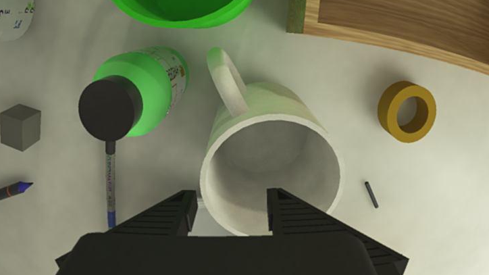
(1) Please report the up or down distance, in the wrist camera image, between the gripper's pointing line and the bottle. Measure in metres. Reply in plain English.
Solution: To line the gripper up with the bottle in its own frame, it must move 0.037 metres up.
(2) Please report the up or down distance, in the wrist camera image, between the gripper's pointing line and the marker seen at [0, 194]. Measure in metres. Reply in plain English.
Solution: To line the gripper up with the marker seen at [0, 194] in its own frame, it must move 0.072 metres down.
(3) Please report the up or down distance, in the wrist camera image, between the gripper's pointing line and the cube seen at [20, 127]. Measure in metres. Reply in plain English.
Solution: To line the gripper up with the cube seen at [20, 127] in its own frame, it must move 0.006 metres up.
